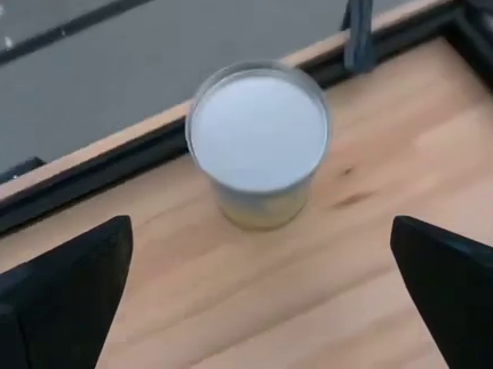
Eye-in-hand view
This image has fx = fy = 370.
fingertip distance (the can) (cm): 7.9
